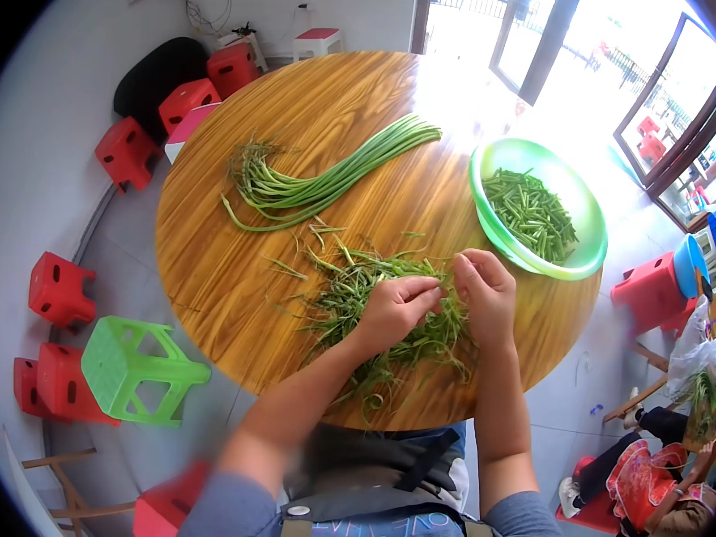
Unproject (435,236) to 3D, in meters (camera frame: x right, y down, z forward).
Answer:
(0.128, -0.053, 0.443)

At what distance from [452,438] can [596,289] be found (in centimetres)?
43.1

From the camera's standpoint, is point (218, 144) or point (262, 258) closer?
point (262, 258)

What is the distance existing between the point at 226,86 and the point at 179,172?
4.479ft

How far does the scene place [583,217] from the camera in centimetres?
40.7

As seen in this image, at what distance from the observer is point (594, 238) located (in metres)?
0.377

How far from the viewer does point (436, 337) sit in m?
0.370

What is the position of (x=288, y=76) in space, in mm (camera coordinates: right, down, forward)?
(-214, -579, 658)

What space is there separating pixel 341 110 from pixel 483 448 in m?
0.725

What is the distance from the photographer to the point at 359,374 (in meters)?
0.355

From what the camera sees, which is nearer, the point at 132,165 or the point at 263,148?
the point at 263,148

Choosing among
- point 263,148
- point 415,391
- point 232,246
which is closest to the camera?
point 415,391

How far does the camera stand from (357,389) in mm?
346

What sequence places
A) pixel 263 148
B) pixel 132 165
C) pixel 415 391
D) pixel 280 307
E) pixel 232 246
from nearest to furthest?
pixel 415 391
pixel 280 307
pixel 232 246
pixel 263 148
pixel 132 165

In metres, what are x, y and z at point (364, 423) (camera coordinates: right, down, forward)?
(0.007, 0.211, 0.331)

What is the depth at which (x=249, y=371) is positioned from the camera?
0.358m

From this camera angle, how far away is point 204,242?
0.438m

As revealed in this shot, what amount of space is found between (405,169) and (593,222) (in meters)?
0.399

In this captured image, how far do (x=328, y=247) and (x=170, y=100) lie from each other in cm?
148.4

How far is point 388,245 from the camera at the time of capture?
0.436 m

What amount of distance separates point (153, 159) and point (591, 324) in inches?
114.83

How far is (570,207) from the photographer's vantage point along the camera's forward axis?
1.431ft

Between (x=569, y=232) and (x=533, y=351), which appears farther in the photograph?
(x=569, y=232)
